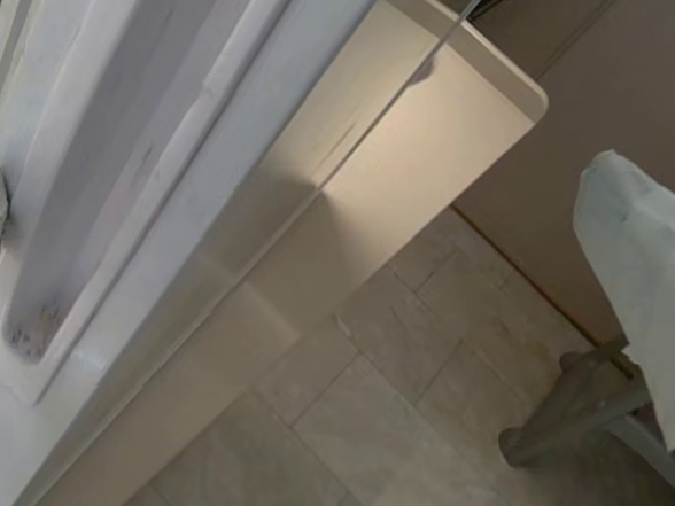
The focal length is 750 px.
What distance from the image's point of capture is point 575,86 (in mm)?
1626

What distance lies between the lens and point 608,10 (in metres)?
1.53

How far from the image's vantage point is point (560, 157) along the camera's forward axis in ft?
5.62

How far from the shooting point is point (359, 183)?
23.97 inches

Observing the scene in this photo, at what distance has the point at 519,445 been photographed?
63.30 inches

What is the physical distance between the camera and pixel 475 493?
1561 mm

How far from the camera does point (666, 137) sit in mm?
1593

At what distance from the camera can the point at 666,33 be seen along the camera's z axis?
1504 millimetres
